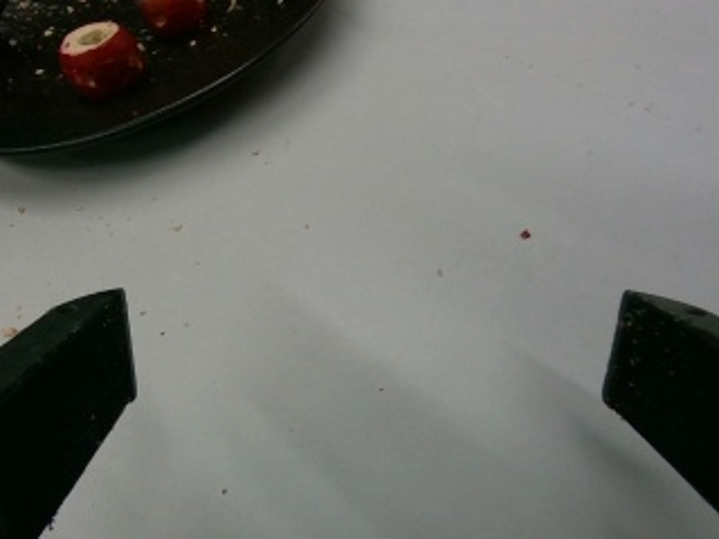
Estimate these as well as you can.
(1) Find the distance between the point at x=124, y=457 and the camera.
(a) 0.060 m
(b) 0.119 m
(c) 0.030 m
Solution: b
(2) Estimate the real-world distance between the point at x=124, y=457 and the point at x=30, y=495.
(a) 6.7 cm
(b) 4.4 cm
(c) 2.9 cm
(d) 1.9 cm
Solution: a
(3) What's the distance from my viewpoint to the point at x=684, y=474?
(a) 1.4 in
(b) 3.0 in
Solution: b
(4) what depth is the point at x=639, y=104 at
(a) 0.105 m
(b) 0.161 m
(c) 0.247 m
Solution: b
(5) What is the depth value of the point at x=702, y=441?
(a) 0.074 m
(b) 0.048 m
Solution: a
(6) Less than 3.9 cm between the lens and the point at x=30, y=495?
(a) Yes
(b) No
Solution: b
